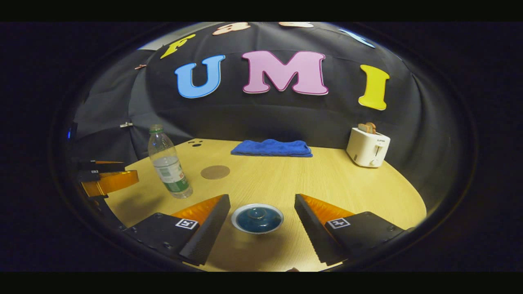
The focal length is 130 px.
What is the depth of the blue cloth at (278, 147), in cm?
59.7
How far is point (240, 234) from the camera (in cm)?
19.0
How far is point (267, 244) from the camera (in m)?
0.169
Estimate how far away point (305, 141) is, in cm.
63.3
